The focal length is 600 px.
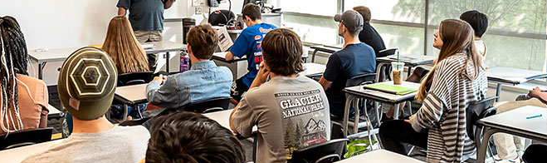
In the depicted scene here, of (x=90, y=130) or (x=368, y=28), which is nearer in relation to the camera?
(x=90, y=130)

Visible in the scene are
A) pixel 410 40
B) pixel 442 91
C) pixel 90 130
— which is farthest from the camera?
pixel 410 40

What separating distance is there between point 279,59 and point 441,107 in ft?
3.39

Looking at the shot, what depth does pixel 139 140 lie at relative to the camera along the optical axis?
192cm

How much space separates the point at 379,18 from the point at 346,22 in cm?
315

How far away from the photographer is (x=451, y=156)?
10.9 ft

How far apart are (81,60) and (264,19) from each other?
6865 mm

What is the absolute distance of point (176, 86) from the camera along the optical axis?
3.49 meters

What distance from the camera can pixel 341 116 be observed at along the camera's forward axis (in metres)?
4.43

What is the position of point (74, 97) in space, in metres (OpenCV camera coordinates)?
(-0.56, 0.05, 1.74)

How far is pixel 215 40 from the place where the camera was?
3675mm

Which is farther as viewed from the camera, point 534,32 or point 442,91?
point 534,32

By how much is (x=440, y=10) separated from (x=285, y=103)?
4.23 metres

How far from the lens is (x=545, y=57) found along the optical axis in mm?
5469

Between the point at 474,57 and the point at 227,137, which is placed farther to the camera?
the point at 474,57

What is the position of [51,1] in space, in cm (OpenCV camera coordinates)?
(-247, -90, 688)

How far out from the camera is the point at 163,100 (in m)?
3.52

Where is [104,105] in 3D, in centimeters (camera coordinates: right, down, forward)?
(-49, 7, 179)

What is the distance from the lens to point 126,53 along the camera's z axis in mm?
4639

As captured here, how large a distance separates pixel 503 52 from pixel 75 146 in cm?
500

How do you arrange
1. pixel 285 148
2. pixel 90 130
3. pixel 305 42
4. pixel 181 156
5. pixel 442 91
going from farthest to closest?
pixel 305 42
pixel 442 91
pixel 285 148
pixel 90 130
pixel 181 156

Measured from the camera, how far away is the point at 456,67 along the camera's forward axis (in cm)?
329

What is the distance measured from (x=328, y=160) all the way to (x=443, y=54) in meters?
1.26
